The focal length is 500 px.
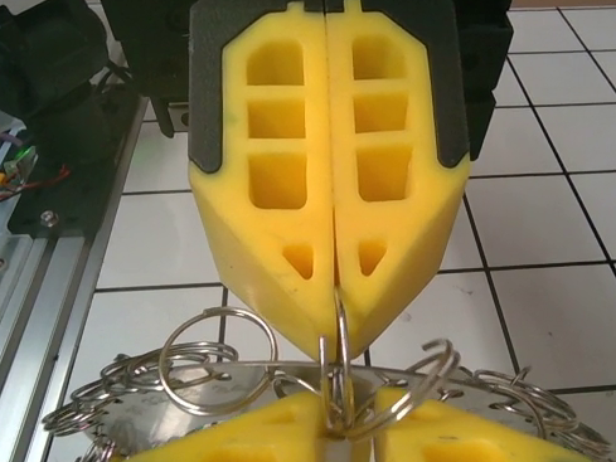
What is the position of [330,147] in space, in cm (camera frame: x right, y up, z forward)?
(0.4, 1.5, 8.9)

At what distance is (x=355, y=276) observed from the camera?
0.269 feet

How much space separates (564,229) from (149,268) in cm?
33.6

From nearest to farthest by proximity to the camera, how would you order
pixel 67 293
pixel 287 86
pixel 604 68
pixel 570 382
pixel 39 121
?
pixel 287 86 → pixel 570 382 → pixel 67 293 → pixel 39 121 → pixel 604 68

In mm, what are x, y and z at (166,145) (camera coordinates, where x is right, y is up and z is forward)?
(-133, 81, 482)

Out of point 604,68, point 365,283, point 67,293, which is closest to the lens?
point 365,283

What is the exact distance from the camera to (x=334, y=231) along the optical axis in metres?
0.085

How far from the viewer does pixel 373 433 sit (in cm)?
7.8

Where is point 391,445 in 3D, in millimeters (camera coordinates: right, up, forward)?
(12, -30, 69)

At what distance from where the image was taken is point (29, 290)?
384 mm

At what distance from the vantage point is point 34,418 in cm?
32.2

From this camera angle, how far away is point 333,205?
0.086m

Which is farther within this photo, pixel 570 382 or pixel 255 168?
pixel 570 382

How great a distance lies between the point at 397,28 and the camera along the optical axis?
0.095 metres

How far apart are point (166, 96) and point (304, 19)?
0.193ft

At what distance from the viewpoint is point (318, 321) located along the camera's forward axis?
0.264ft

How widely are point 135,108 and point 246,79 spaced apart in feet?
1.523

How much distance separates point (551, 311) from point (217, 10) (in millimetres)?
335

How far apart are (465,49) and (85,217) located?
14.43 inches

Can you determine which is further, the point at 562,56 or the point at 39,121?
the point at 562,56

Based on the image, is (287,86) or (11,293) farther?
(11,293)

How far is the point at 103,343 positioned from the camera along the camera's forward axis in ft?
1.157

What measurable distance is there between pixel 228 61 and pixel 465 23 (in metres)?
0.072
